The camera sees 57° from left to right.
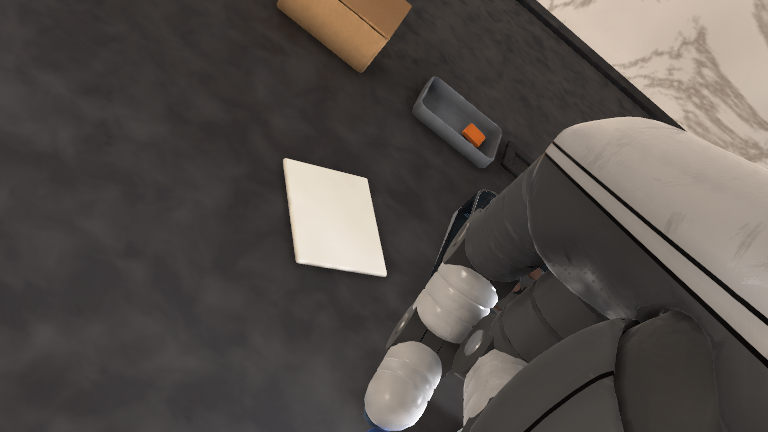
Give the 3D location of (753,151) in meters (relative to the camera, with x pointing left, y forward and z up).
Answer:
(-0.783, 1.492, 0.137)

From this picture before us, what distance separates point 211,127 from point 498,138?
0.402 metres

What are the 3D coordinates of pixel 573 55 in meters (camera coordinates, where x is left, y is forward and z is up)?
(-0.343, 1.273, 0.290)

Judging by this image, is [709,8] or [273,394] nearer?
[273,394]

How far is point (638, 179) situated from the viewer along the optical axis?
126 mm

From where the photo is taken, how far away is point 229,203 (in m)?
0.631

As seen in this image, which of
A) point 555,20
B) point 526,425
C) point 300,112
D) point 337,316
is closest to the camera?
point 526,425

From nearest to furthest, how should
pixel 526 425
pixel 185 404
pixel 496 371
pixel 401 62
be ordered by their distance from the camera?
pixel 526 425 < pixel 496 371 < pixel 185 404 < pixel 401 62

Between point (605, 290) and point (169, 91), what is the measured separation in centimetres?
60.4

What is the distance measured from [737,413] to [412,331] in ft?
0.487

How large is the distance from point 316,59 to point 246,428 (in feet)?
1.497

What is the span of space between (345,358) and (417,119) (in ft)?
1.207

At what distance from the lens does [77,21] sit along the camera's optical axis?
0.648 metres

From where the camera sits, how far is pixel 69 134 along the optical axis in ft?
1.890

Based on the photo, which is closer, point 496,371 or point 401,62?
point 496,371

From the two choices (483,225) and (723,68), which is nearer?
(483,225)

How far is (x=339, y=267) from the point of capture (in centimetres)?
65.7

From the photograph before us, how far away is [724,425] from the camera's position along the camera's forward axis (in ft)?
0.287

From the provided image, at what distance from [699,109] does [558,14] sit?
1.176ft

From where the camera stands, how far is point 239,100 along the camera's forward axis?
28.04 inches

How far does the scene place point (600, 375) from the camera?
10.1 centimetres

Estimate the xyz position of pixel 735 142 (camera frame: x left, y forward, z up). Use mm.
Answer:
(-745, 1491, 156)

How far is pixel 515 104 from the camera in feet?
3.423
